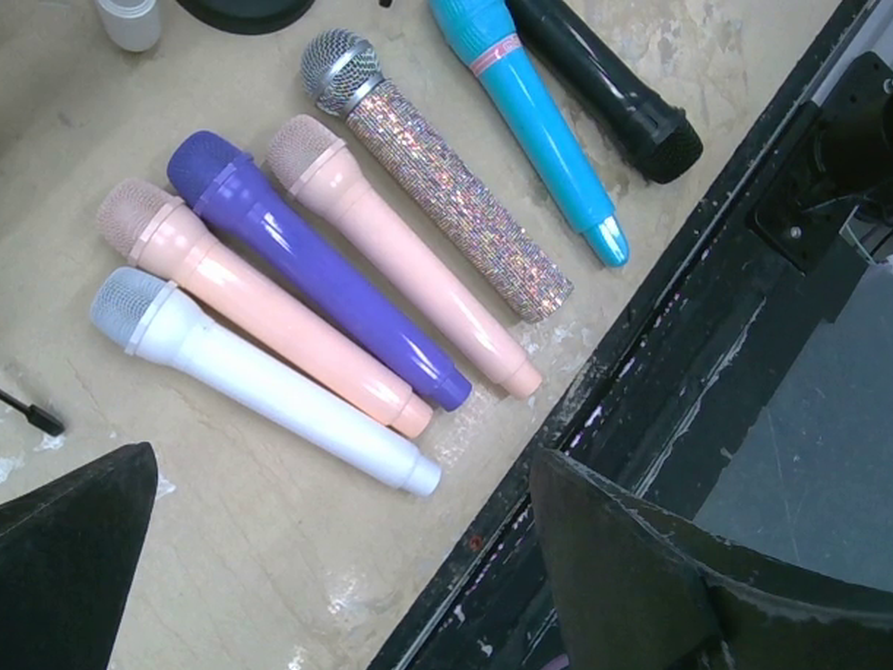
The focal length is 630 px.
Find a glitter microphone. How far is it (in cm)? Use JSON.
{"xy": [350, 88], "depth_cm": 38.8}
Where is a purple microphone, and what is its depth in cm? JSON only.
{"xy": [221, 183], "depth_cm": 36.2}
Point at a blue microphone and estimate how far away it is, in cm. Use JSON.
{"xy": [504, 65], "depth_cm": 42.3}
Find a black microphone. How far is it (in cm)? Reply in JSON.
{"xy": [646, 125], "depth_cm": 43.8}
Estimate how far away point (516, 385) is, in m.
0.422
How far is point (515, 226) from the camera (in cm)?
41.2
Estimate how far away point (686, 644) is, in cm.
7.6
